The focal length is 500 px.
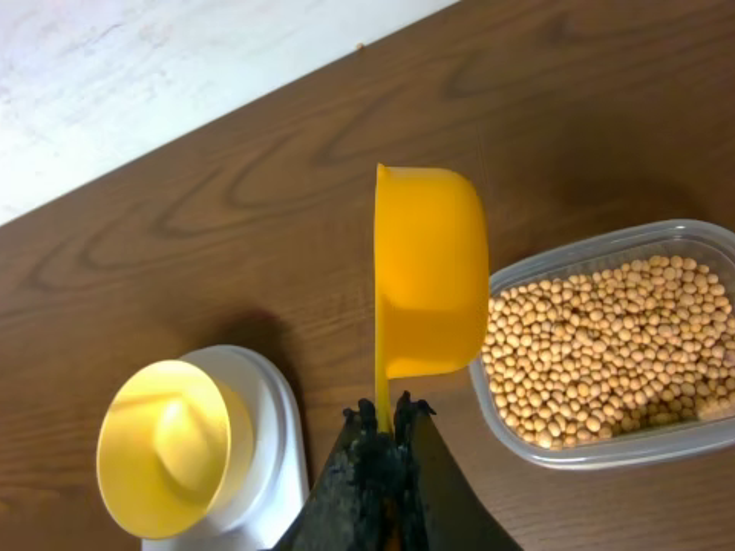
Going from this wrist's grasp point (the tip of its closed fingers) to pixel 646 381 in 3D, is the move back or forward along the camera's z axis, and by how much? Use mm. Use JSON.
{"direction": "forward", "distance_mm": 179}

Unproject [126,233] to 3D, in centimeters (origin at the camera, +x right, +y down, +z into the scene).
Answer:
(-26.4, -4.6, 54.7)

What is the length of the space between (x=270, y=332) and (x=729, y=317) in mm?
332

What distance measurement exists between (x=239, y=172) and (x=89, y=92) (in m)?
0.16

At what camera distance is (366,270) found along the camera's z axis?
41.6cm

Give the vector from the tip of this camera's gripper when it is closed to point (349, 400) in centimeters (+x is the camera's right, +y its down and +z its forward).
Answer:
(-1.5, 6.3, 29.4)

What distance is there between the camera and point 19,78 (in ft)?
1.46

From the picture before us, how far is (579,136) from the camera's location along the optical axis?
0.38 metres

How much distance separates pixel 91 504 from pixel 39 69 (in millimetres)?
398

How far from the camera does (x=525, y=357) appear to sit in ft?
0.93

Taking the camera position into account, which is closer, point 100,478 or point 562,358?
point 562,358

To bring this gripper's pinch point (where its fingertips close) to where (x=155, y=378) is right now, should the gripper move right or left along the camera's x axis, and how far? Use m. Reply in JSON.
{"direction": "left", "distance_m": 0.158}

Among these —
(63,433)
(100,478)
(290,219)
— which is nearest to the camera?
(100,478)

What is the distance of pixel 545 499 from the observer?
0.32 meters

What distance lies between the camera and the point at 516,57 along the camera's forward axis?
0.42m

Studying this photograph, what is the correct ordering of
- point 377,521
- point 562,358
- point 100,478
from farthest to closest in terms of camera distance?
point 100,478 → point 562,358 → point 377,521

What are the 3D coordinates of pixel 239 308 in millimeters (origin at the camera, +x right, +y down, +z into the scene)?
(-117, 30, 457)

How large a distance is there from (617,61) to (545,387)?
0.27 metres

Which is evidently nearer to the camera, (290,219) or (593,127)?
(593,127)

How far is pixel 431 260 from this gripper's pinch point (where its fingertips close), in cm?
4.1

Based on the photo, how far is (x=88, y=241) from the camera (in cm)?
56.9

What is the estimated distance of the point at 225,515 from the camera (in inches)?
13.75

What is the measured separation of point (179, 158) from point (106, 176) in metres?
0.11

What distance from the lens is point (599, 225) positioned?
0.35 m

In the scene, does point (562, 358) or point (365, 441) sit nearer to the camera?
point (365, 441)

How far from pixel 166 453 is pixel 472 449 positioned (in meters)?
0.24

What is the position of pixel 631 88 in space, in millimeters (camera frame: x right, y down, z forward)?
(201, -143, 372)
